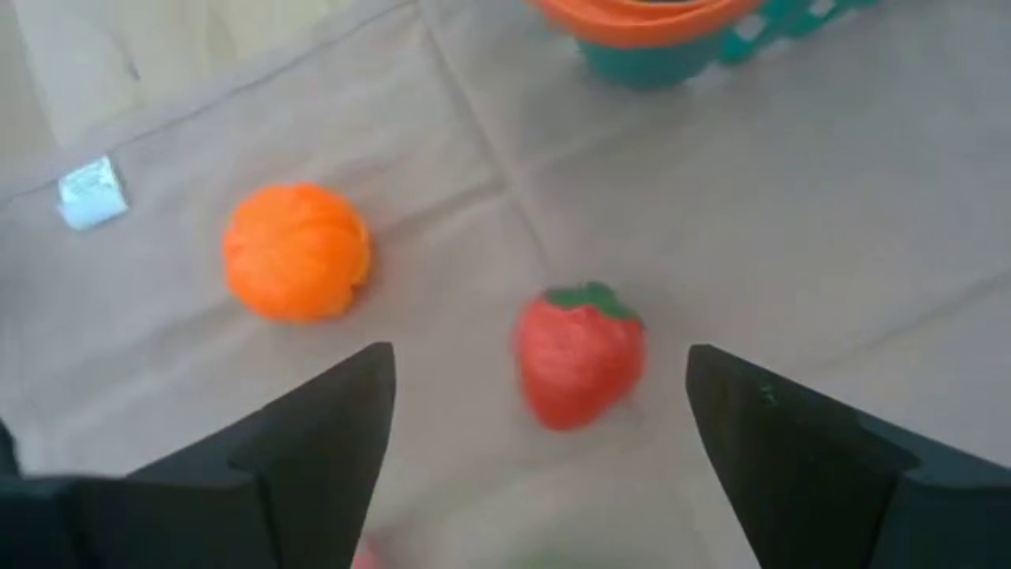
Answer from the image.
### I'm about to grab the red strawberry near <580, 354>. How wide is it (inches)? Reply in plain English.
The real width of the red strawberry near <580, 354> is roughly 1.6 inches.

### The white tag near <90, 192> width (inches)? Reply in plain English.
The true width of the white tag near <90, 192> is 1.2 inches.

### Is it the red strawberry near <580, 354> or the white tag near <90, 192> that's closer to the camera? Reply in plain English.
Looking at the red strawberry near <580, 354> and the white tag near <90, 192>, what sits nearer the lens is the red strawberry.

